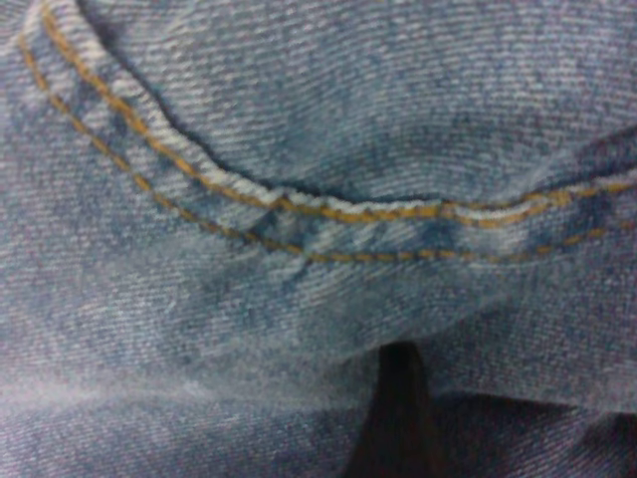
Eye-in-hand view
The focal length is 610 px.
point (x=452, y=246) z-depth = 11.3 cm.
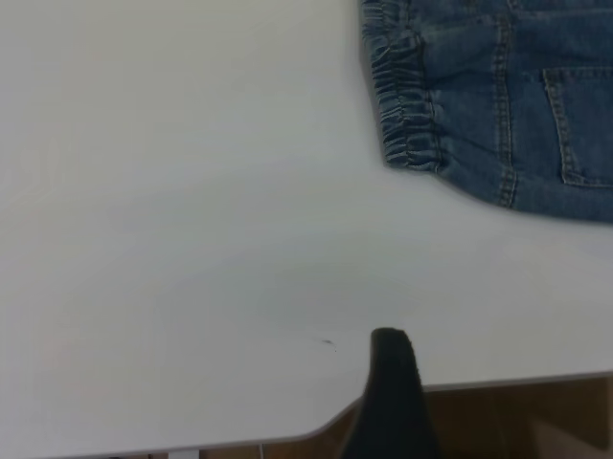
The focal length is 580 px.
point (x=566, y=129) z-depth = 44.5 cm.
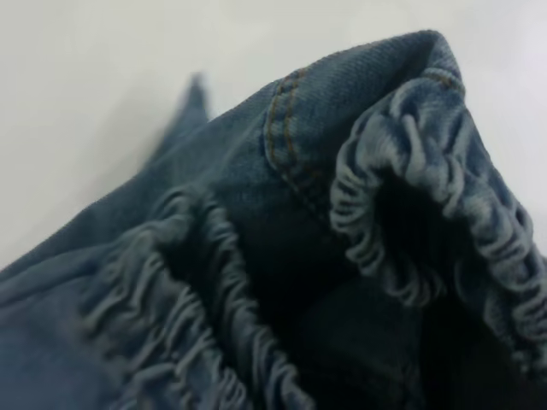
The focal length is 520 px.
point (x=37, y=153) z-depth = 35.1 cm.
